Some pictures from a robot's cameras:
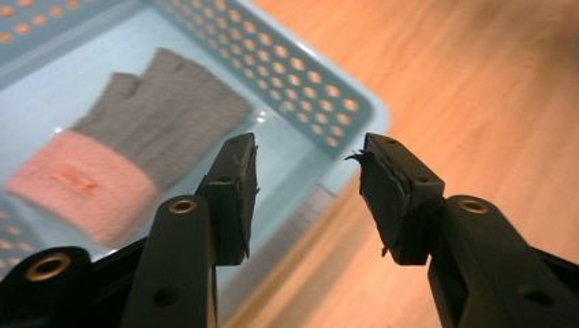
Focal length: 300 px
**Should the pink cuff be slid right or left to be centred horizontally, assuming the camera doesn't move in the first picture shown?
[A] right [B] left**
[A] right

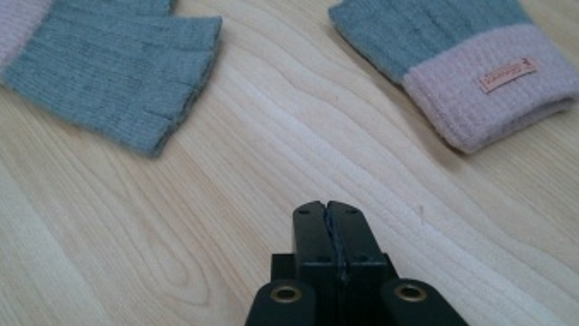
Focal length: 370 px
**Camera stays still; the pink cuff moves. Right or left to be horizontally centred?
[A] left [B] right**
[A] left

